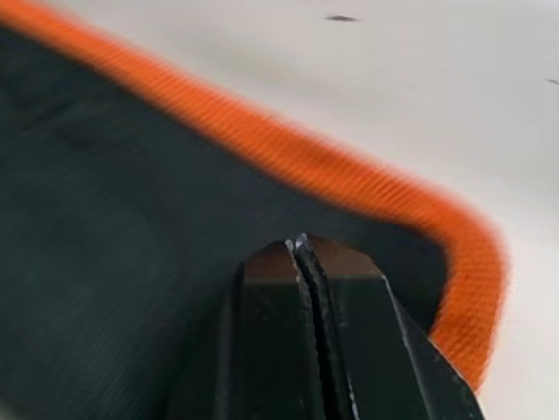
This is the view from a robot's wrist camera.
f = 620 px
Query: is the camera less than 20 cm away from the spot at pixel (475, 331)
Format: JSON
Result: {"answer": true}
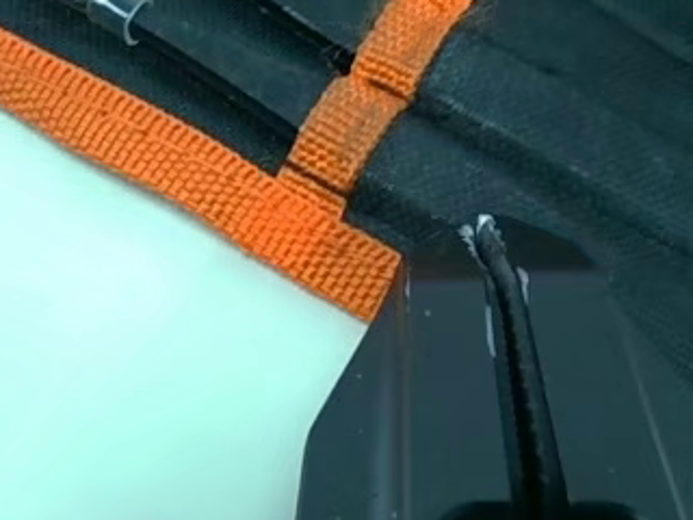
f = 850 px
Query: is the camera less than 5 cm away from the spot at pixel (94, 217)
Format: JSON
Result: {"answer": false}
